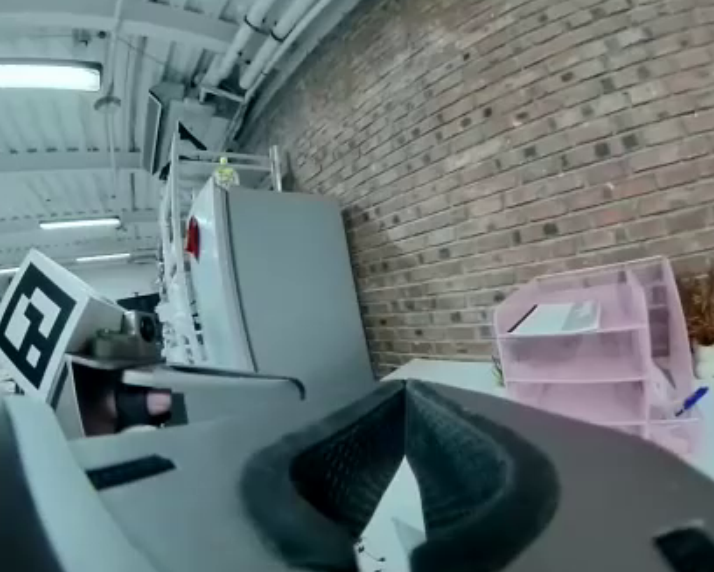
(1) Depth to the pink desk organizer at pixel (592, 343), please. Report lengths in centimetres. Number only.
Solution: 28.5
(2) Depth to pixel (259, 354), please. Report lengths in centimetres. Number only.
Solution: 83.9
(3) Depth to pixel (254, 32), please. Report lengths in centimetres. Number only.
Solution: 100.3
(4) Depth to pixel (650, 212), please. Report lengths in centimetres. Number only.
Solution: 38.2
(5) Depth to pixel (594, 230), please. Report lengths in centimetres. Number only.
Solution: 50.0
